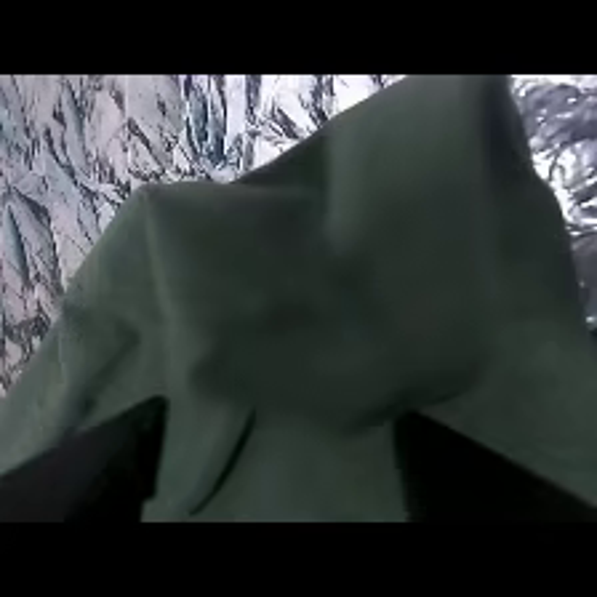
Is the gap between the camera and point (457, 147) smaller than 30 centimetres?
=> yes
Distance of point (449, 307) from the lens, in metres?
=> About 0.198 metres from the camera.
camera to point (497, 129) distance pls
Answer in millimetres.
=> About 186 millimetres.
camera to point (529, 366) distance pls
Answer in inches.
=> About 7.7 inches.
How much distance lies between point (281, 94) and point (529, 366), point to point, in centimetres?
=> Somewhere around 13.6 centimetres.
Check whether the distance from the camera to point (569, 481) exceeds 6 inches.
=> yes
